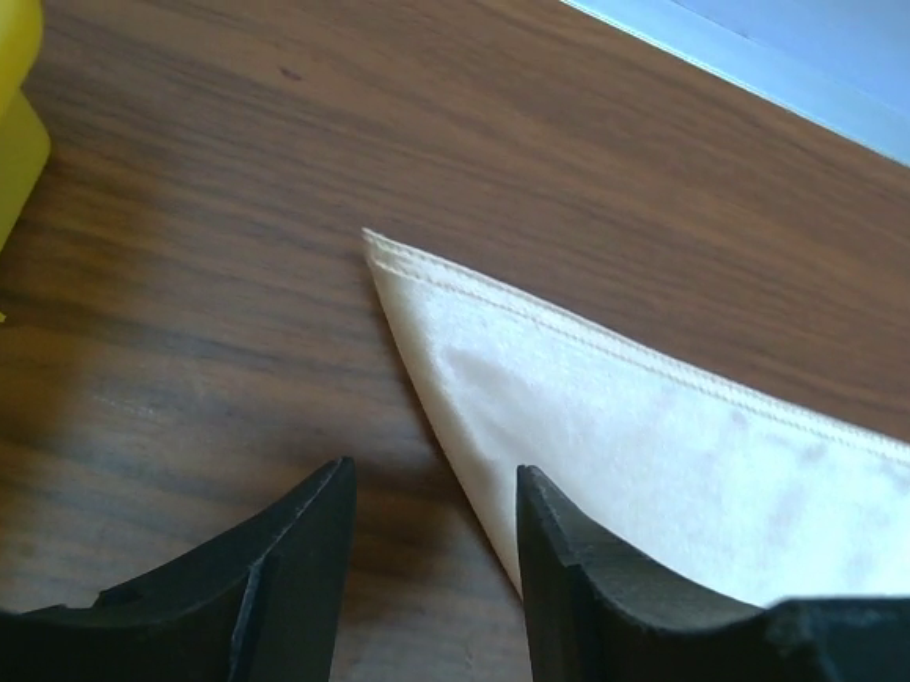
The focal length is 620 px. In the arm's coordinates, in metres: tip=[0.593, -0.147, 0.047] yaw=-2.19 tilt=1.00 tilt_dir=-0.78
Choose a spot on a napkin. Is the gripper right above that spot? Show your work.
Napkin: at (759, 495)
Going straight down, the gripper lands at: (414, 480)
Error right in the image: about 0.114 m
Error up in the image: about -0.005 m
Image right, in the arm's axes = (cos(yaw), sin(yaw)) = (cos(-2.19), sin(-2.19)) = (-0.580, -0.814)
Image up, in the arm's axes = (-sin(yaw), cos(yaw)) = (0.814, -0.580)
Move = error right * image right + error up * image up = 0.114 * (-0.580, -0.814) + (-0.005) * (0.814, -0.580) = (-0.070, -0.090) m
Goal = tip + move = (0.593, -0.147) + (-0.070, -0.090) = (0.523, -0.237) m
Length of the move = sqrt((-0.070)^2 + (-0.090)^2) = 0.114 m
Lined up (within 0.02 m)? 0.114 >= 0.02, so no
